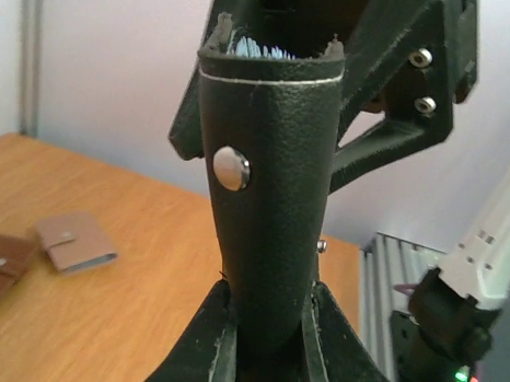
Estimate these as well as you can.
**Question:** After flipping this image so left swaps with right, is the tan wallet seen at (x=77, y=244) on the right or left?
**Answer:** right

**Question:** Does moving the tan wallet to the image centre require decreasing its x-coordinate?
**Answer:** no

